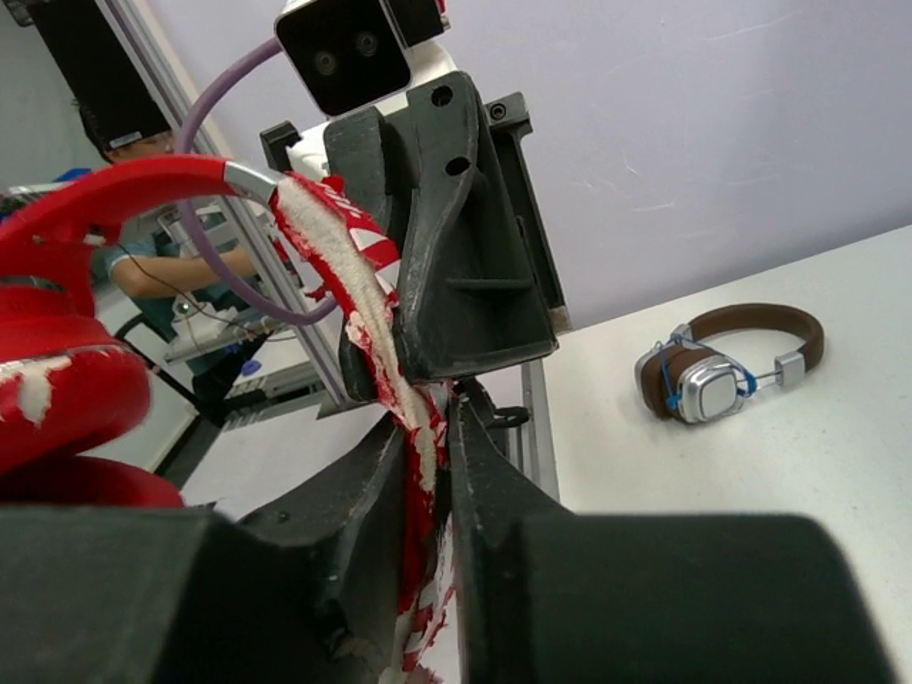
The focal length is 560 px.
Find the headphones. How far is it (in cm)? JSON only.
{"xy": [688, 384], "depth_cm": 57.2}
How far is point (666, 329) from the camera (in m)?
0.78
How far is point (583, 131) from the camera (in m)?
0.76
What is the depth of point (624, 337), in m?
0.81
